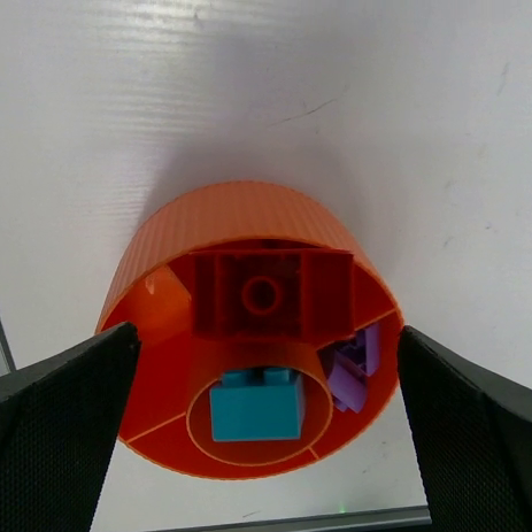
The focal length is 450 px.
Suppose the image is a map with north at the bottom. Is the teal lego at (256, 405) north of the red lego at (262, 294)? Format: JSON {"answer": "yes"}
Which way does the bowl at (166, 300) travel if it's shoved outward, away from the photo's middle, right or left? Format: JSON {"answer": "left"}
